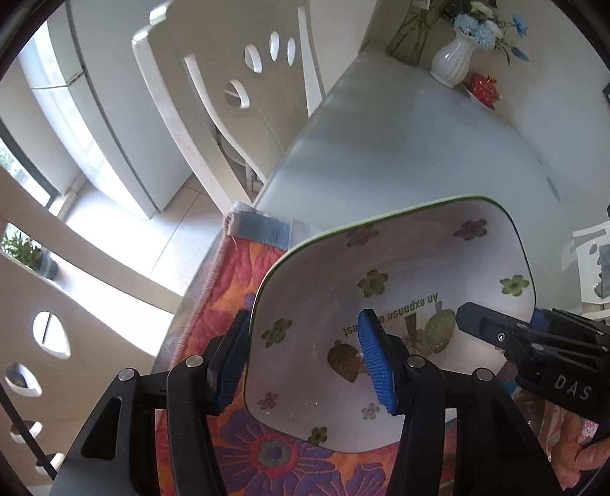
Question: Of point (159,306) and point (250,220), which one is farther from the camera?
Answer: point (159,306)

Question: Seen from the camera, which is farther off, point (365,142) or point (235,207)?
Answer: point (365,142)

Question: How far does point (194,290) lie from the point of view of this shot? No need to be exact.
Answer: 7 inches

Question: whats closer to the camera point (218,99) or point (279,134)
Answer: point (218,99)

